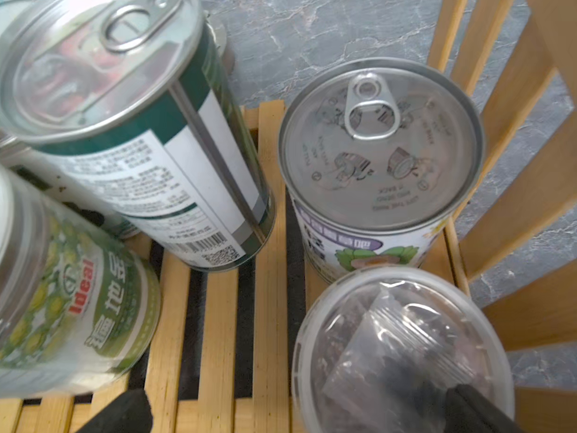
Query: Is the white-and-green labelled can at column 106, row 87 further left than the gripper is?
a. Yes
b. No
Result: a
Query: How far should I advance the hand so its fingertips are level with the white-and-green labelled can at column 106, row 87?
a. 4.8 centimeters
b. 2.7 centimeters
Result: a
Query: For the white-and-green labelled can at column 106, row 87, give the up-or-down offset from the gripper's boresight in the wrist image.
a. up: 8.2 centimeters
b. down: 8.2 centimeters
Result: a
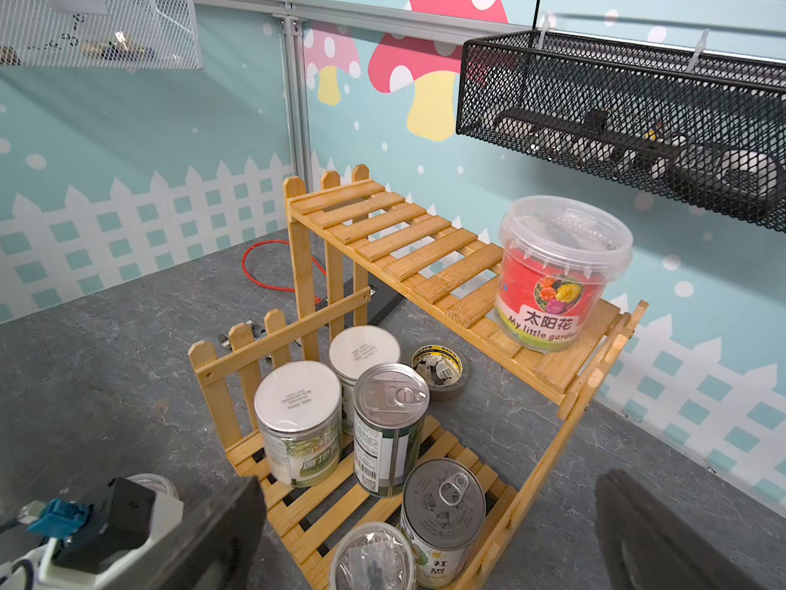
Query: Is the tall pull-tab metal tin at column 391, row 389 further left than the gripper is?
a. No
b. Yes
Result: b
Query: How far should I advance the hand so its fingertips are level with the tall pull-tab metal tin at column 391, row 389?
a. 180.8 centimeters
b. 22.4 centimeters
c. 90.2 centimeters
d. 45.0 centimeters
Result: b
